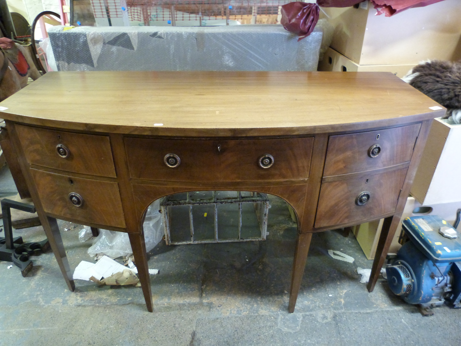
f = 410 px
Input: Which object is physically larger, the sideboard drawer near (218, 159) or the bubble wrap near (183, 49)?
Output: The bigger one is the bubble wrap.
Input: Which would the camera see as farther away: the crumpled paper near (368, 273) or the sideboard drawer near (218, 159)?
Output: I'd go with the crumpled paper.
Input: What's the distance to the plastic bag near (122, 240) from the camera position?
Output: Close to 2.21 m.
